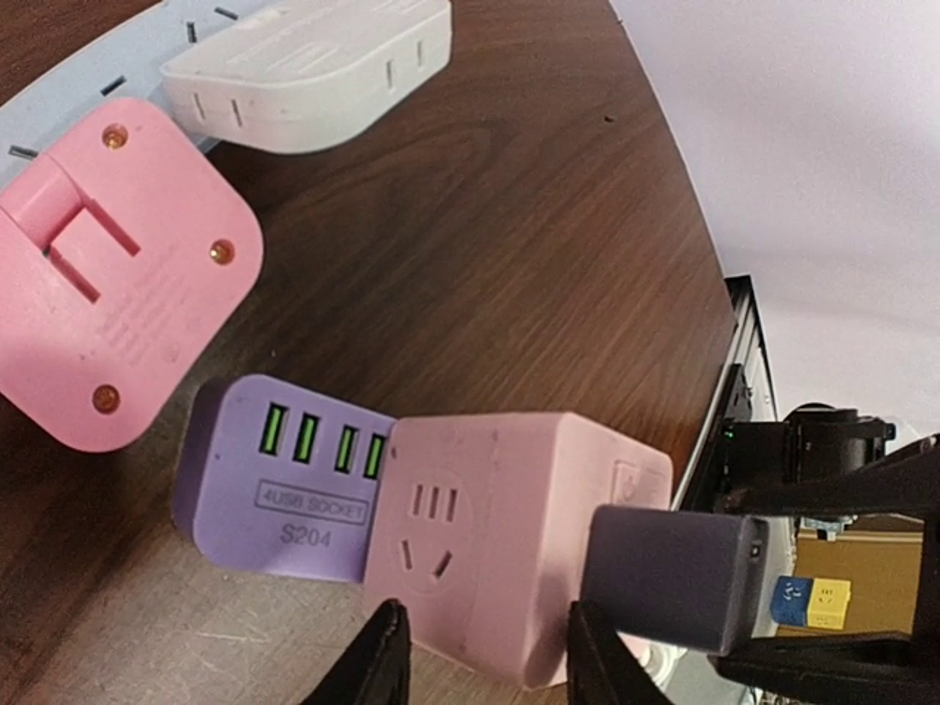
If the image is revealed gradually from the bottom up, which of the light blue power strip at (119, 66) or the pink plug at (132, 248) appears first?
the pink plug

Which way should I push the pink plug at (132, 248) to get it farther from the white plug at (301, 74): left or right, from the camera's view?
left

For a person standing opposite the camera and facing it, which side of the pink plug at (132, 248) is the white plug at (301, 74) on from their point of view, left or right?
left

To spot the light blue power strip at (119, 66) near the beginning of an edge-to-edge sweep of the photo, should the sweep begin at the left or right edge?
left

